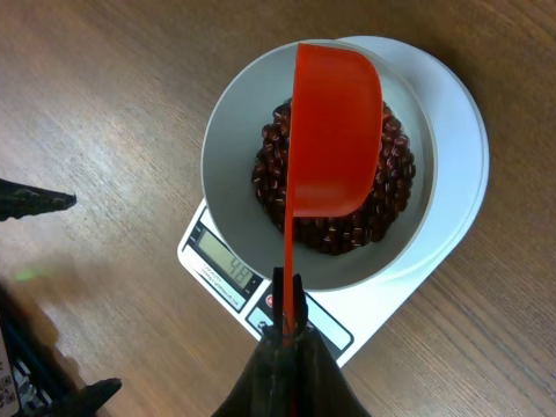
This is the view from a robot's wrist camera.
pointing at the bowl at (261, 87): required horizontal and vertical move
Give it in cm.
=> left 2.1, up 4.6
Left of the end effector or right of it, where's the display at (214, 249)?
=> left
From the fingertips, how far forward (along the gripper axis) is the bowl? Give it in cm. Digits only.
=> 13.9
Forward distance along the approach axis, fingertips to the display at (214, 249)? Give it in cm. Digits only.
=> 17.5
